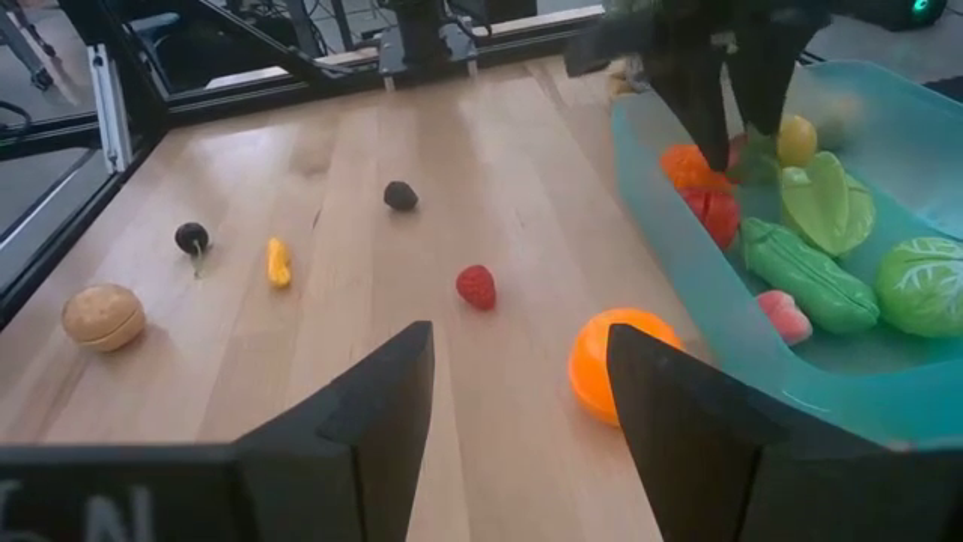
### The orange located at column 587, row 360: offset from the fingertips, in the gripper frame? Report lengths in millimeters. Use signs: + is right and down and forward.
[40, 67, 104]

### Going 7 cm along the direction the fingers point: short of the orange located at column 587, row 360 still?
Yes

